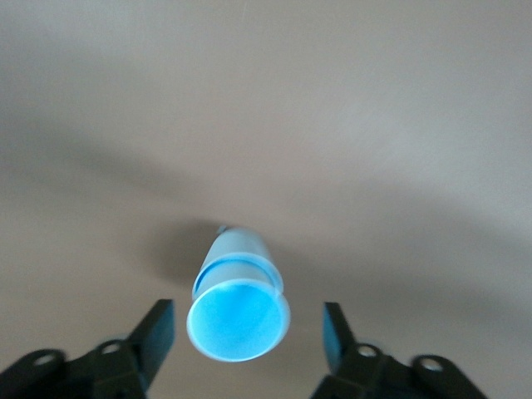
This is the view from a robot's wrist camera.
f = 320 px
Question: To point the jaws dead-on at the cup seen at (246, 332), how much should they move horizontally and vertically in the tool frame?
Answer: 0.007 m to the left; 0.043 m down

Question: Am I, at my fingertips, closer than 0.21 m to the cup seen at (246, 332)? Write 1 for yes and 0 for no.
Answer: 1

